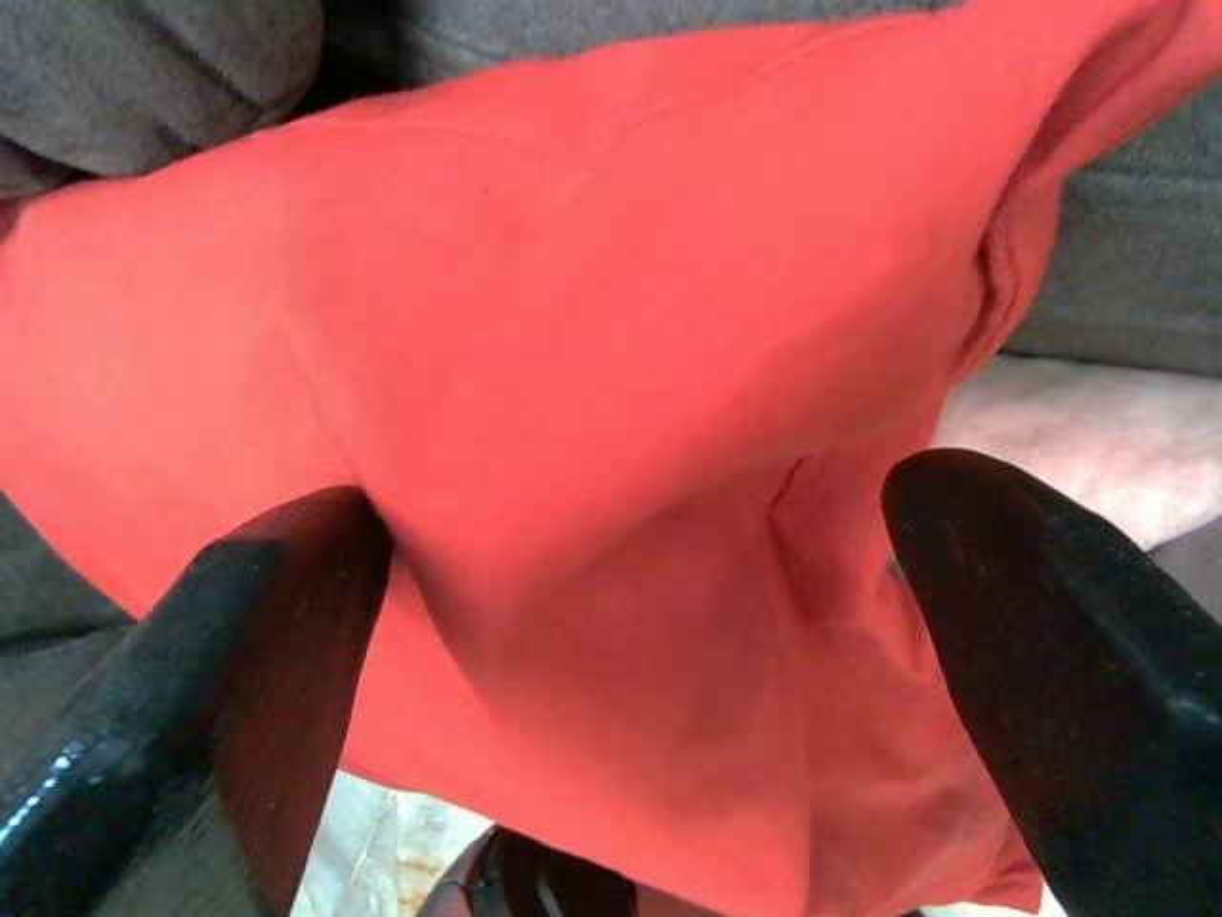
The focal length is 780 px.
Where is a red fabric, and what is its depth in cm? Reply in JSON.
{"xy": [621, 310], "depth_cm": 8.0}
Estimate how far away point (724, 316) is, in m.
0.075
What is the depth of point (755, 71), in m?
0.089
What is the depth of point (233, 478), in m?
0.109
